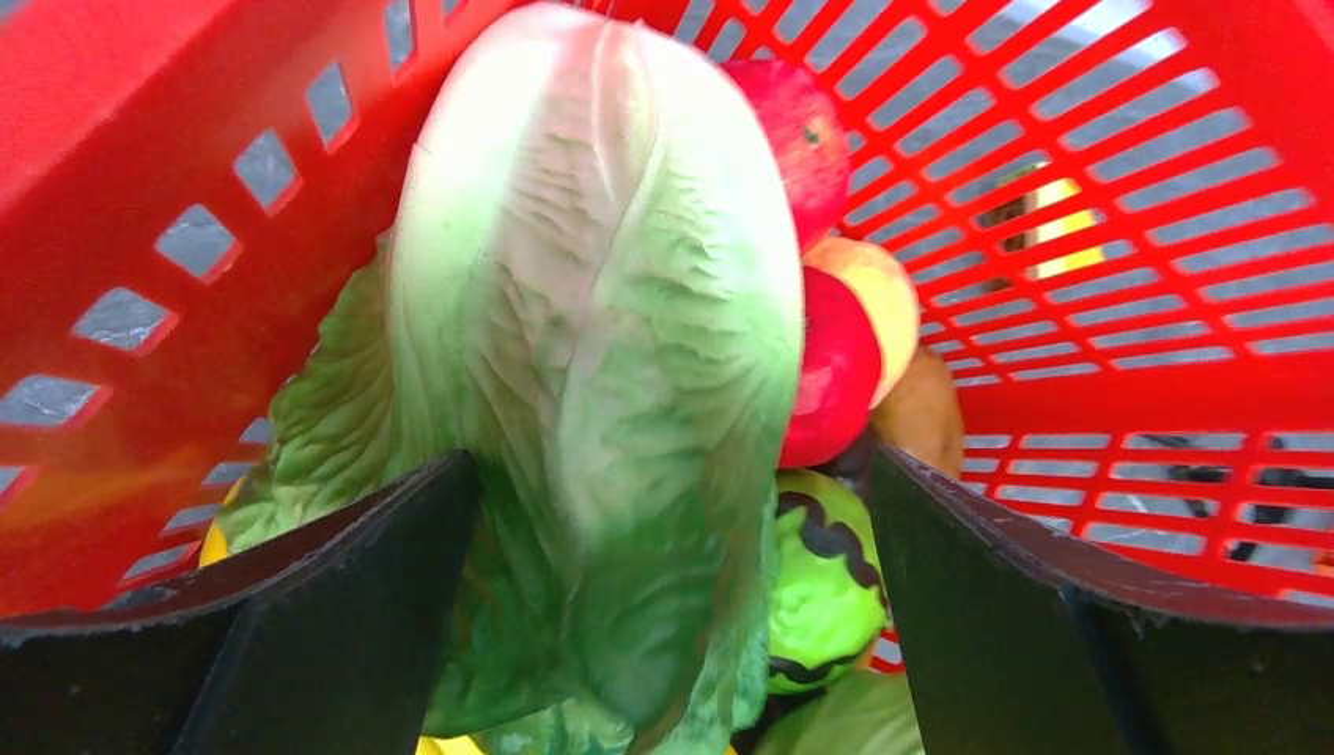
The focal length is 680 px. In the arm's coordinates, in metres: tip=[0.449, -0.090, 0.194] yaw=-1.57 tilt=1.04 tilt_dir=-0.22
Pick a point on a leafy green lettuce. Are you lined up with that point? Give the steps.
Leafy green lettuce: at (598, 362)
Spot straight below the gripper: (668, 464)
Offset right in the image ≈ -0.019 m
Offset up in the image ≈ 0.019 m
Image right, in the arm's axes = (cos(yaw), sin(yaw)) = (cos(-1.57), sin(-1.57)) = (0.001, -1.000)
Image up, in the arm's axes = (-sin(yaw), cos(yaw)) = (1.000, 0.001)
Move = offset right · image right + offset up · image up = -0.019 · (0.001, -1.000) + 0.019 · (1.000, 0.001) = (0.019, 0.019) m
New position = tip + move = (0.449, -0.090) + (0.019, 0.019) = (0.468, -0.071) m
Length of the move = √(0.019² + 0.019²) = 0.027 m
Lined up (within 0.02 m)? 0.027 ≥ 0.02, so no
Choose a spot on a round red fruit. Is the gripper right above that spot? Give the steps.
Round red fruit: at (831, 370)
Spot straight below the gripper: (668, 464)
Offset right in the image ≈ 0.071 m
Offset up in the image ≈ 0.028 m
Image right, in the arm's axes = (cos(yaw), sin(yaw)) = (cos(-1.57), sin(-1.57)) = (0.001, -1.000)
Image up, in the arm's axes = (-sin(yaw), cos(yaw)) = (1.000, 0.001)
Move = offset right · image right + offset up · image up = 0.071 · (0.001, -1.000) + 0.028 · (1.000, 0.001) = (0.028, -0.071) m
New position = tip + move = (0.449, -0.090) + (0.028, -0.071) = (0.477, -0.161) m
Length of the move = √(0.028² + (-0.071)²) = 0.076 m
Lined up (within 0.02 m)? 0.076 ≥ 0.02, so no
